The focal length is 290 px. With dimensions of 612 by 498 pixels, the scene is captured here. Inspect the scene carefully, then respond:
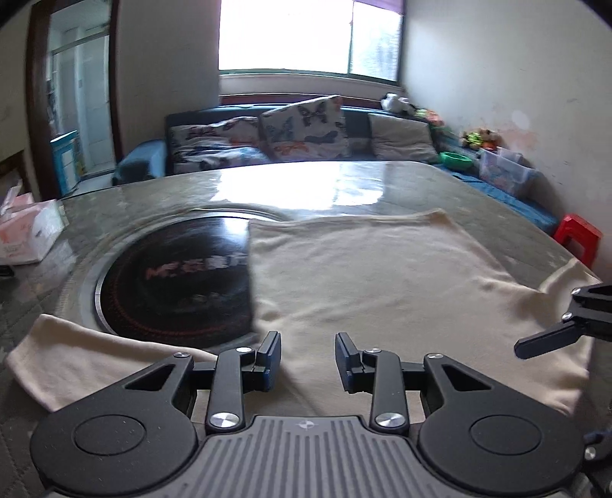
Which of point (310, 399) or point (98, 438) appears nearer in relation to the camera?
point (98, 438)

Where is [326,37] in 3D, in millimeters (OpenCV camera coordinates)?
(276, -2527, 2305)

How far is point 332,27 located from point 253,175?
3069 mm

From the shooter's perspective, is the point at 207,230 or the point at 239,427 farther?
the point at 207,230

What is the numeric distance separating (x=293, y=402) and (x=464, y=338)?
134 mm

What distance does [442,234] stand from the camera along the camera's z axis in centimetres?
32.9

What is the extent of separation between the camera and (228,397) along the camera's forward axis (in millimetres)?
73

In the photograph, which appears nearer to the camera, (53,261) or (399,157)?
(53,261)

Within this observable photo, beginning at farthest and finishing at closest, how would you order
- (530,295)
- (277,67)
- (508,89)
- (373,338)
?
(277,67), (508,89), (530,295), (373,338)

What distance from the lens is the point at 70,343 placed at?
16.9cm

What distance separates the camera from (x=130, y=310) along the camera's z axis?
20.8 centimetres

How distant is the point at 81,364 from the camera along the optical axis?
0.156m

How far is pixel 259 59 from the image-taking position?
2263 mm

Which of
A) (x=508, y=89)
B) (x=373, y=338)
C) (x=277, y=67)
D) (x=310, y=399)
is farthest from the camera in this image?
(x=277, y=67)

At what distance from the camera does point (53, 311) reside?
193mm

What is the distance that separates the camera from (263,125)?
1752mm

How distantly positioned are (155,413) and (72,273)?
27.6 centimetres

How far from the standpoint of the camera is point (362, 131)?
203.6 centimetres

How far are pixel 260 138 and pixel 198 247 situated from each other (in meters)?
1.751

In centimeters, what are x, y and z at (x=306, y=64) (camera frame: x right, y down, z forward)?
(5.9, -218.5, 242.1)

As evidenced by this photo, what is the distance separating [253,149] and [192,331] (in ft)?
5.733

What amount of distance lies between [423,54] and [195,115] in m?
2.441

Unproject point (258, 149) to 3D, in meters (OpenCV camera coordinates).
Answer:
(-0.274, -0.821, 1.761)
